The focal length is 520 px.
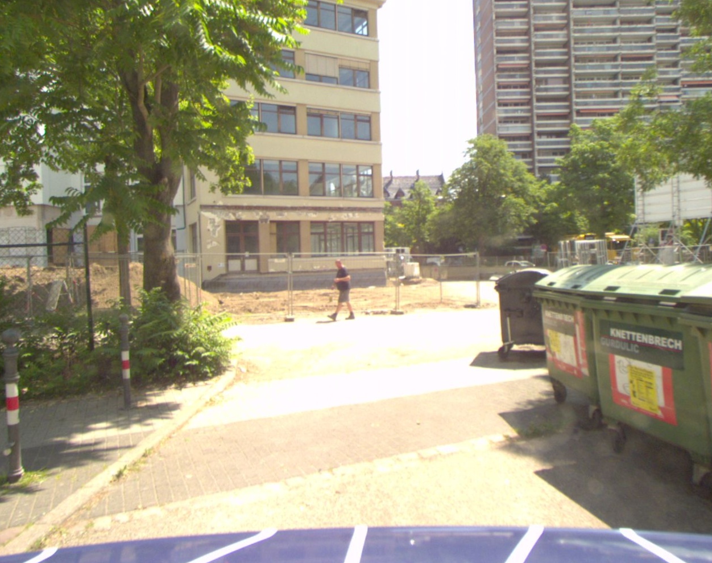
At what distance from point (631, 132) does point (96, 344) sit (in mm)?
11114

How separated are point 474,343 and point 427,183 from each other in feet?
158

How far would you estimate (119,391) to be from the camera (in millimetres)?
6634

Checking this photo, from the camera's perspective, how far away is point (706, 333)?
8.58ft

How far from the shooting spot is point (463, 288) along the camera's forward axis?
97.7 ft

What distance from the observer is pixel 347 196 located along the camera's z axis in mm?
43536

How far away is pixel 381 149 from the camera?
125 feet

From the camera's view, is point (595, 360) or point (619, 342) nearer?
point (619, 342)

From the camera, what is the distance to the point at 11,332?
22.5ft

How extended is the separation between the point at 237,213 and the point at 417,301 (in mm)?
16322

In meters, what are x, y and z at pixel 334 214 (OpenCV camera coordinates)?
(-1.48, -4.76, 36.60)

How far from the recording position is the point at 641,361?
137 inches

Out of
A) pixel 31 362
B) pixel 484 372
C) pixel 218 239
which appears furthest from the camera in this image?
pixel 218 239

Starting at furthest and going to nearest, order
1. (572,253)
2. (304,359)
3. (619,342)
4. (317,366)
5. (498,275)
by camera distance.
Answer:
(498,275)
(572,253)
(304,359)
(317,366)
(619,342)

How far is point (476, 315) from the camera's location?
53.8ft

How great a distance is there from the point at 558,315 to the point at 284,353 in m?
6.46

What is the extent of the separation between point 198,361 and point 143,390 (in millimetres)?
725

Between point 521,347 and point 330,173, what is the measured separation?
29971mm

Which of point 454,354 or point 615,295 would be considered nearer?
point 615,295

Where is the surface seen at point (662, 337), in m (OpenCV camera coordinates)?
(1.94, 0.35, 3.24)

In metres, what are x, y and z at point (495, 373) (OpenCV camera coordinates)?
(2.18, 1.41, 8.04)

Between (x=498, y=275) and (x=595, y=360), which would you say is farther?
(x=498, y=275)

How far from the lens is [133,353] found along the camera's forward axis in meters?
6.56
